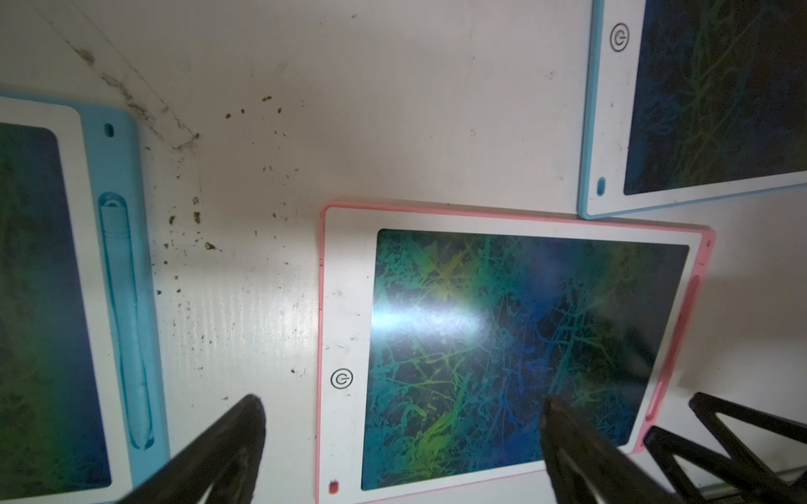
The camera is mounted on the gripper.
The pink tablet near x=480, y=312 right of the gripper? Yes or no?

Yes.

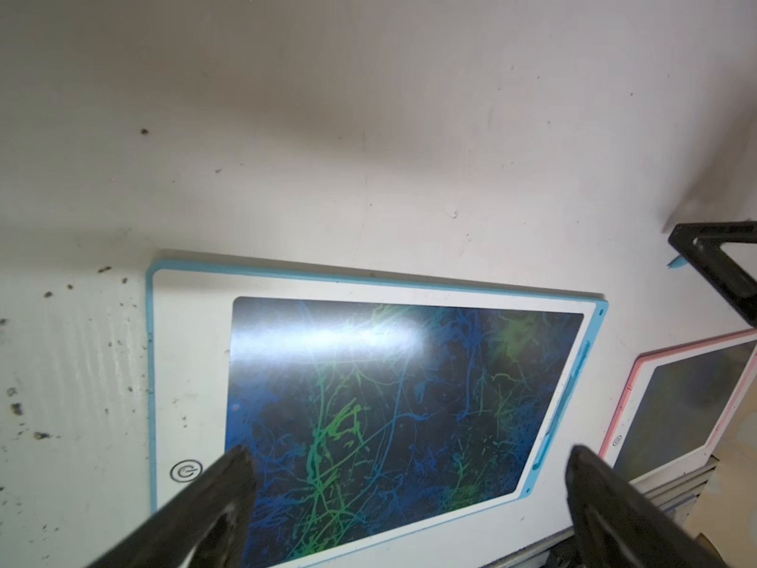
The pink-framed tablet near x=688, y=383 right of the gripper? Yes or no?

Yes.

